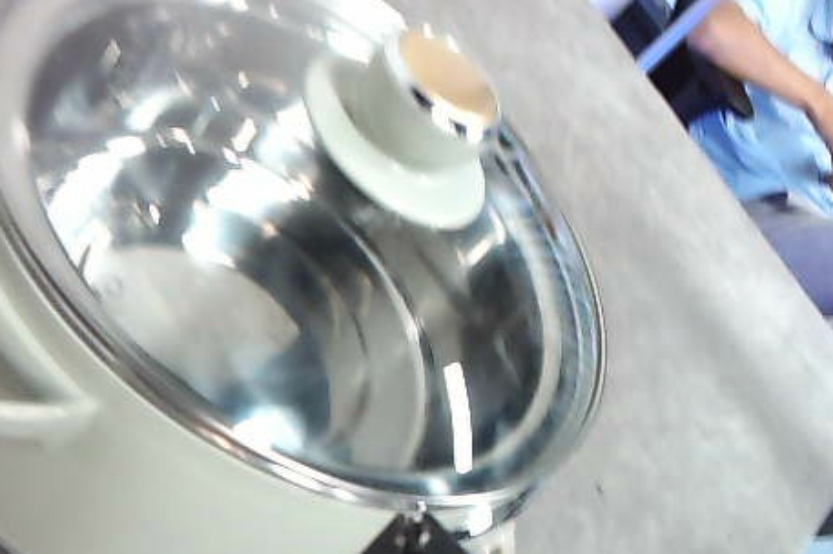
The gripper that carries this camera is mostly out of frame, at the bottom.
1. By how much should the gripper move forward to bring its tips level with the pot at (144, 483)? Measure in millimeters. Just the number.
84
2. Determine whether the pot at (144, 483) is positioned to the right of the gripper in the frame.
Nope
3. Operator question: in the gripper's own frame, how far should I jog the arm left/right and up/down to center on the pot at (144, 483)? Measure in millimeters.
left: 72 / down: 34
